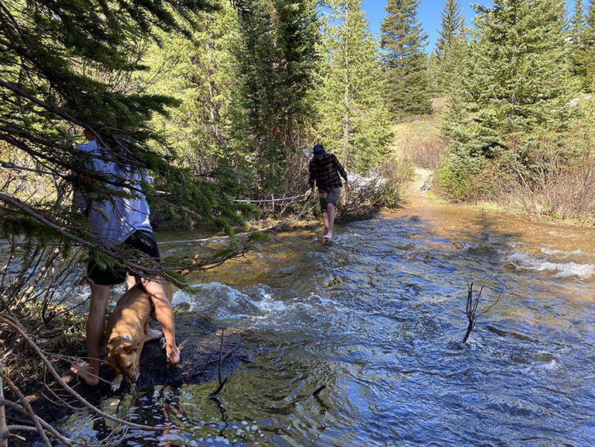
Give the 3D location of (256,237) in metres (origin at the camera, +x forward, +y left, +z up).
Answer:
(2.06, 0.23, -0.08)

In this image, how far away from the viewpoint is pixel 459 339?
4.35 meters

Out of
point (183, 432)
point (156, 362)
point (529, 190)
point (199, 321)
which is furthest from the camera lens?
point (529, 190)

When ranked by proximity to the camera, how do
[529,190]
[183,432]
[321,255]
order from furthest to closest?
[529,190] → [321,255] → [183,432]

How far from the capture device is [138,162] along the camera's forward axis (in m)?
1.93

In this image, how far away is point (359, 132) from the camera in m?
14.0

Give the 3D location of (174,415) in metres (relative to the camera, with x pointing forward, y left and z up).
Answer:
(2.87, 0.93, -1.46)

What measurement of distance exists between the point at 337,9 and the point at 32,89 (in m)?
12.8

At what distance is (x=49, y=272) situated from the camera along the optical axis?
373 centimetres

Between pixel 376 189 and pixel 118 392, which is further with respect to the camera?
pixel 376 189

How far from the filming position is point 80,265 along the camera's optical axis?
163 inches

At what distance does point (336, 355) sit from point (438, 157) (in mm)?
20371

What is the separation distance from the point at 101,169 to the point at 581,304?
20.3 ft

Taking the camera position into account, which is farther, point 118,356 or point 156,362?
point 156,362

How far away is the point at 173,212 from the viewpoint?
2045 mm

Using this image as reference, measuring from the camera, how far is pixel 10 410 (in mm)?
2699

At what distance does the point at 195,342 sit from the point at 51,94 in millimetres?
2635

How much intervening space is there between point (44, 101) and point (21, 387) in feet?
7.40

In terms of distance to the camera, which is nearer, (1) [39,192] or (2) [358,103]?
(1) [39,192]

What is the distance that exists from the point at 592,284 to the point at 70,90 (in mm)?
7426

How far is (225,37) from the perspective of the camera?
11.0m

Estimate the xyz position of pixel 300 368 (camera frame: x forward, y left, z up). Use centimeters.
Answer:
(373, -3, -143)

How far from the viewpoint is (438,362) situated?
3.87m
